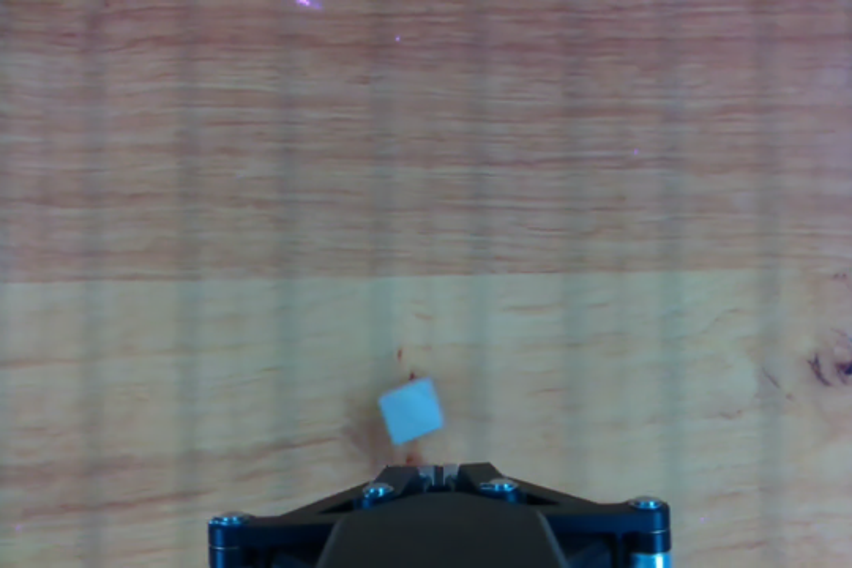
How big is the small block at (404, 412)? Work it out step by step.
Real size: about 2.3 cm
Edge pixels: (386, 419), (438, 402)
Size in the image = sqrt((438 - 386)^2 + (419 - 402)^2) = 55 px
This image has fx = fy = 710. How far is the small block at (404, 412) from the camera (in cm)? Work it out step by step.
Depth = focal length * real size / size in the image = 710 * 2.3 / 55 = 29.7 cm
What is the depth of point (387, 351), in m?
0.30
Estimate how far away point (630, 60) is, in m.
0.30
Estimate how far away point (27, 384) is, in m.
0.30
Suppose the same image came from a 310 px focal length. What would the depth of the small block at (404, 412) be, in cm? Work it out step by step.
Depth = focal length * real size / size in the image = 310 * 2.3 / 55 = 13.0 cm
